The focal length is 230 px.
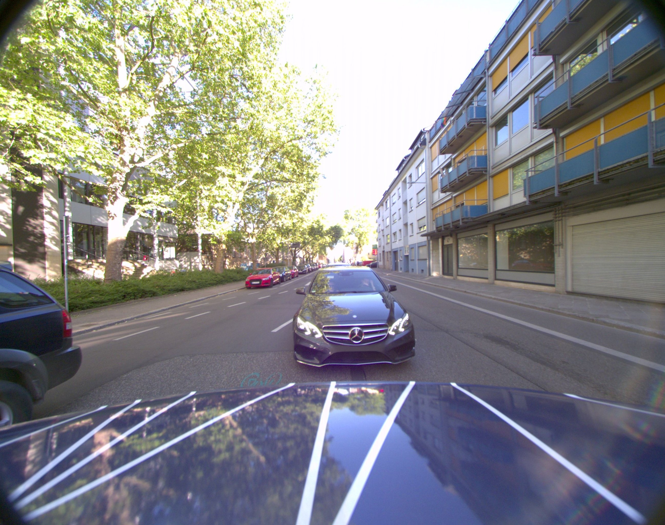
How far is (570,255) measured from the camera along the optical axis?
8.74m

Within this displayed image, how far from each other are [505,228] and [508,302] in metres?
5.08

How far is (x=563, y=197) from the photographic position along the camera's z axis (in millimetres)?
7595

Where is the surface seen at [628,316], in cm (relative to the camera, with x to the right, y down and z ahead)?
(773, 135, 613)

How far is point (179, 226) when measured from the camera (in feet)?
114

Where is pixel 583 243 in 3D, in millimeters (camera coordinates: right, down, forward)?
(8817, -756, 8235)

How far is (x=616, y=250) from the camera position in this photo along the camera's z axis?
7313 millimetres

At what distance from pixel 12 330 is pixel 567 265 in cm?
1348

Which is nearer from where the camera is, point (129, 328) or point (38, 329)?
point (38, 329)

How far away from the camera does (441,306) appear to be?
28.8 feet

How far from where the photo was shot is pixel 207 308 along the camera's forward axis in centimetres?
972

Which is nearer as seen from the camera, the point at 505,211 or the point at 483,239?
the point at 505,211

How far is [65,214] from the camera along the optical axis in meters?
15.4

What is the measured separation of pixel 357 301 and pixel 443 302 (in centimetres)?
653

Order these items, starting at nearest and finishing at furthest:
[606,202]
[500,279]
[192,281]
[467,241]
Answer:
[606,202] < [500,279] < [192,281] < [467,241]

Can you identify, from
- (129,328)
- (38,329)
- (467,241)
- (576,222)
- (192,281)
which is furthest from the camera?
(467,241)

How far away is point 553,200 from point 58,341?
39.9 ft

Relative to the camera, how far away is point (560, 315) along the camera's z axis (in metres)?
6.71

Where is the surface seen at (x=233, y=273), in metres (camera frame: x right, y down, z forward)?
(-9.41, 0.75, 21.97)

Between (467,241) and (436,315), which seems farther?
(467,241)

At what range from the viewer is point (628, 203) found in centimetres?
692

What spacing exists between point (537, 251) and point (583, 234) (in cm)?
1027

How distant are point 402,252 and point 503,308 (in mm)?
22657
